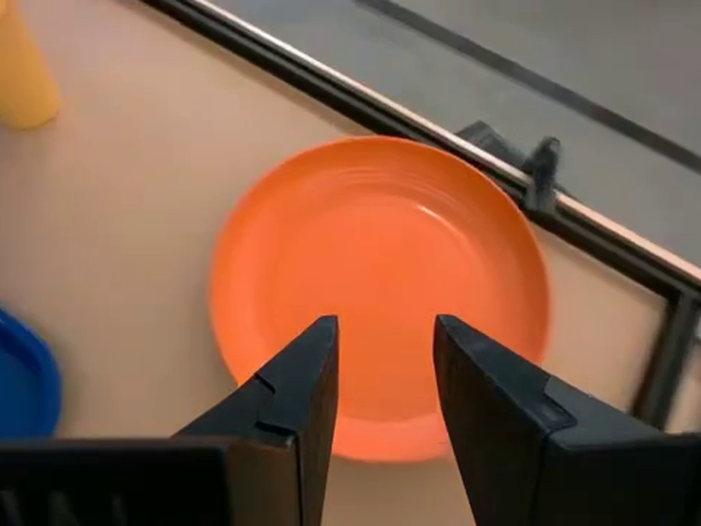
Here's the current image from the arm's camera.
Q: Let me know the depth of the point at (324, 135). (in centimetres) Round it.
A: 43
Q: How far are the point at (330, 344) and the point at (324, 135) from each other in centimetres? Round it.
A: 37
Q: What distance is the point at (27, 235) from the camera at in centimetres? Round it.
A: 37
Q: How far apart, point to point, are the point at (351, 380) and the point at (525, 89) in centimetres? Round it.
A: 153
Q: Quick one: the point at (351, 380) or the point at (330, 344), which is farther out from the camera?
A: point at (351, 380)
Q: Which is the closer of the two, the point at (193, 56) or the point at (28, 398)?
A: point at (28, 398)
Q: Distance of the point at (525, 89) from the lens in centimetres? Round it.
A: 159
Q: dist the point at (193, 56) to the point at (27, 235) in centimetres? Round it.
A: 22
